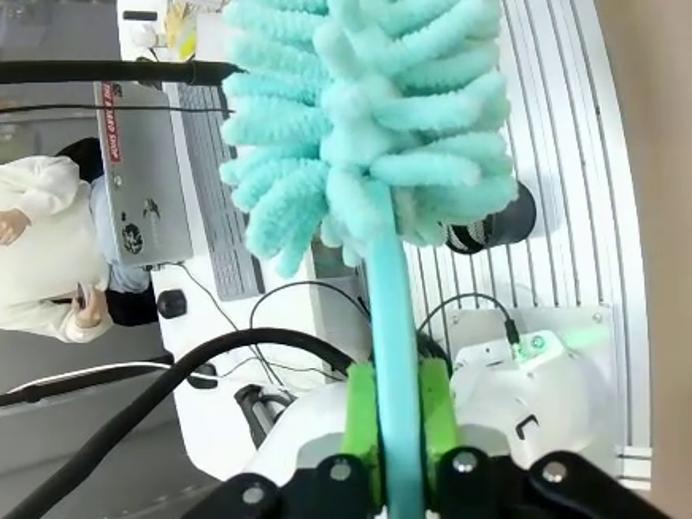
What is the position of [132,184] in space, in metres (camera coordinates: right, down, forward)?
(-0.378, -0.131, 0.972)

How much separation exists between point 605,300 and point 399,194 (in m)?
0.43

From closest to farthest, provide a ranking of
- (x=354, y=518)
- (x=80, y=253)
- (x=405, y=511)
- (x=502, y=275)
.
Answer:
(x=354, y=518) < (x=405, y=511) < (x=502, y=275) < (x=80, y=253)

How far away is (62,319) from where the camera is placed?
1343mm

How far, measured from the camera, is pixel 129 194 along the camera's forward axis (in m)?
0.97

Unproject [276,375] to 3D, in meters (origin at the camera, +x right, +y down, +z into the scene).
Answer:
(-0.109, 0.185, 0.904)

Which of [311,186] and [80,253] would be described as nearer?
[311,186]

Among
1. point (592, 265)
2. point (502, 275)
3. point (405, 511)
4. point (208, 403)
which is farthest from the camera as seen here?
point (208, 403)

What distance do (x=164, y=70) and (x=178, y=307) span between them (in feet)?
2.78

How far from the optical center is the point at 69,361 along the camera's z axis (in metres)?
2.01

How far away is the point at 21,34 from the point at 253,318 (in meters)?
1.91

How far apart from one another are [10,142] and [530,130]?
2.13 meters

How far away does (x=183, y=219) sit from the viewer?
1055mm

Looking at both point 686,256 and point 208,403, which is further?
point 208,403

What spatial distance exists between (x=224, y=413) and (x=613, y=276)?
81.9 cm

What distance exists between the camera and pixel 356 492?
9.7cm

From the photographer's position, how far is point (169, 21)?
102.8 centimetres

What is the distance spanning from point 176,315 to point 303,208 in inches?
45.11

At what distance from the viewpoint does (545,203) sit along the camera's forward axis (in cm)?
53.4

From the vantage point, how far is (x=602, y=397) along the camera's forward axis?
1.638 ft

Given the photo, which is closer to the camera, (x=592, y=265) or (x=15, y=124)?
(x=592, y=265)

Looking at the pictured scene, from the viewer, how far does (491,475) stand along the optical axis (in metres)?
0.10

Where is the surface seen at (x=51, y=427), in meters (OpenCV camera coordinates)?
(-1.112, 0.649, 1.943)
